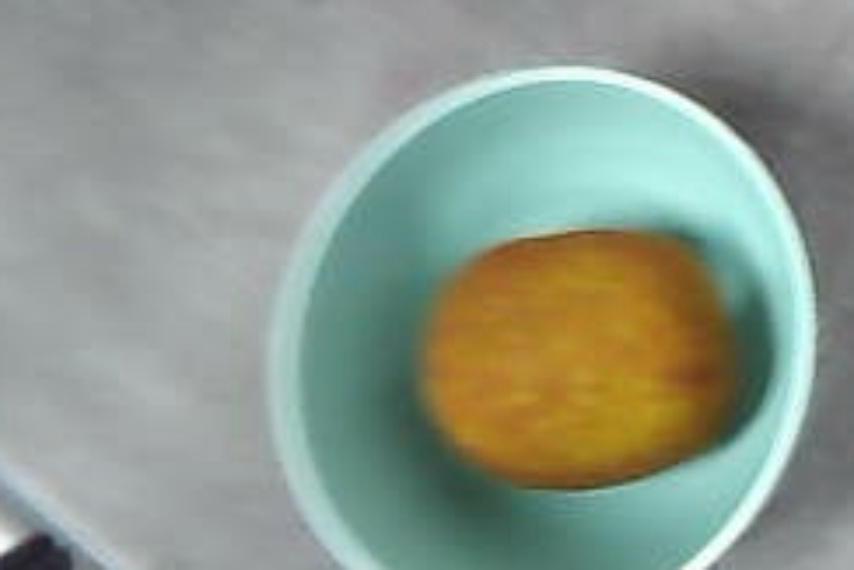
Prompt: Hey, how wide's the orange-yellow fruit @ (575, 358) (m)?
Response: 0.071 metres.

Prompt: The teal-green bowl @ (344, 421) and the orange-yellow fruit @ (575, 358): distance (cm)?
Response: 5.2 centimetres.

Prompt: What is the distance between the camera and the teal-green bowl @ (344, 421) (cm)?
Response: 34.1 centimetres.

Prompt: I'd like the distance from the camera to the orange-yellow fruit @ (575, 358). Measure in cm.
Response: 33.7 centimetres.

